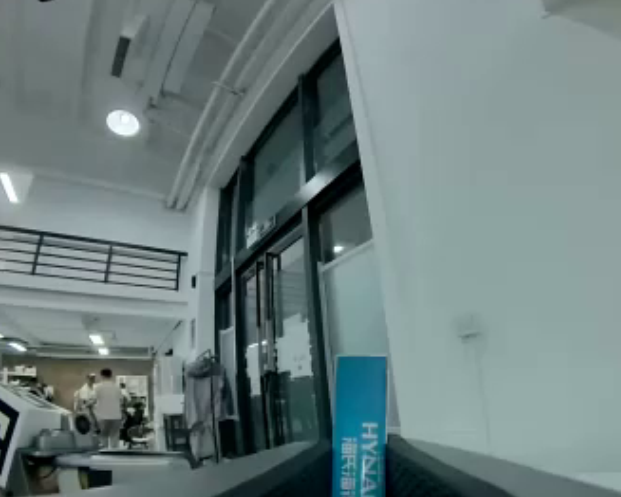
<question>Where along the depth axis is point (422, 287), counting from the camera (m)?</question>
<answer>Approximately 1.12m</answer>
<question>I want to know how far point (388, 80) is from the camera. Give it in m.</question>
<answer>Approximately 1.62m</answer>
<question>How far off is point (152, 173) from whoever took this picture (m)?</question>
<answer>Approximately 5.68m</answer>
<question>Please tell me the depth of point (276, 181) as seen from the camera. Give it in m.</question>
<answer>Approximately 3.67m</answer>
<question>i need the depth for point (244, 88)
Give it in m.</question>
<answer>Approximately 4.11m</answer>
